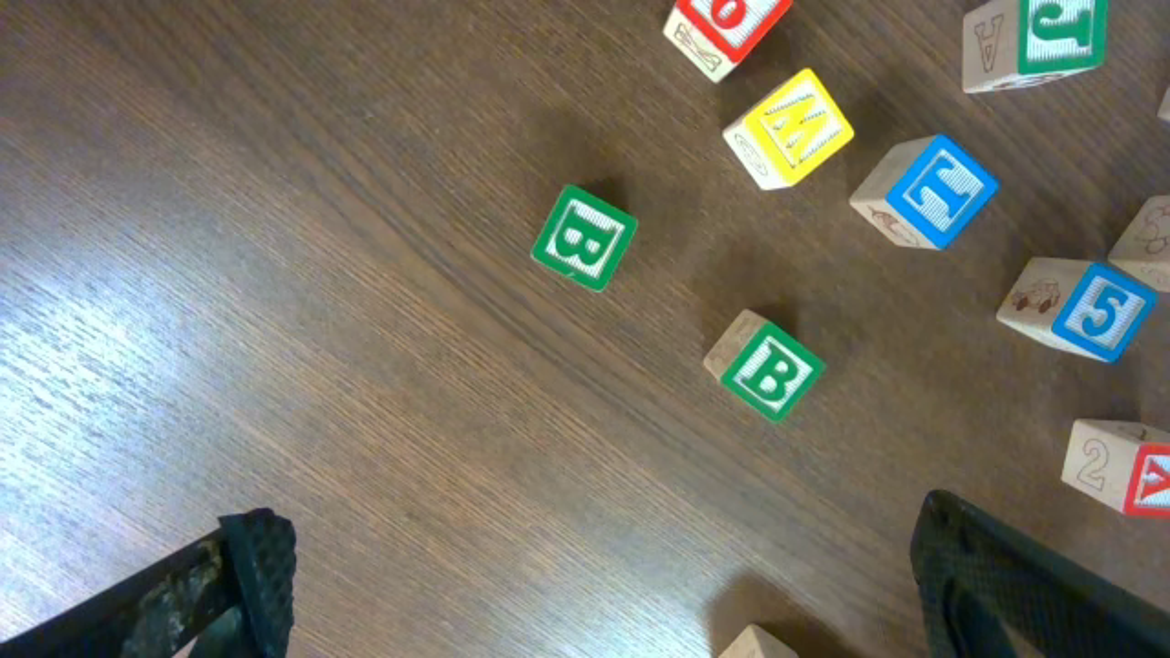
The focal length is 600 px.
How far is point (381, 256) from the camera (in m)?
0.25
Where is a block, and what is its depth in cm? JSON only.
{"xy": [927, 189], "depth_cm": 21.3}
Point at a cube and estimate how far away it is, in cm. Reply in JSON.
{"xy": [1079, 307], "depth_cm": 22.2}
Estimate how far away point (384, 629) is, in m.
0.28
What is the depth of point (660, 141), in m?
0.24
